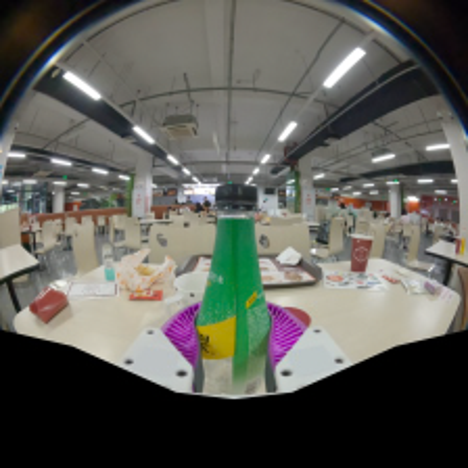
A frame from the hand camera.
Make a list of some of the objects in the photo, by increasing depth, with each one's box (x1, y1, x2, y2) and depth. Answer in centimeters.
red packet: [130, 290, 163, 301]; 37.1 cm
crumpled food wrapper: [117, 249, 178, 292]; 38.2 cm
red paper cup: [351, 234, 374, 272]; 49.7 cm
brown serving tray: [176, 255, 322, 288]; 58.2 cm
crumpled white napkin: [276, 247, 301, 265]; 62.5 cm
beige chair: [148, 224, 198, 265]; 83.5 cm
beige chair: [255, 224, 311, 261]; 88.0 cm
beige chair: [73, 224, 100, 276]; 103.0 cm
beige chair: [370, 224, 387, 259]; 133.0 cm
beige chair: [311, 217, 345, 261]; 190.1 cm
beige chair: [123, 217, 148, 251]; 222.9 cm

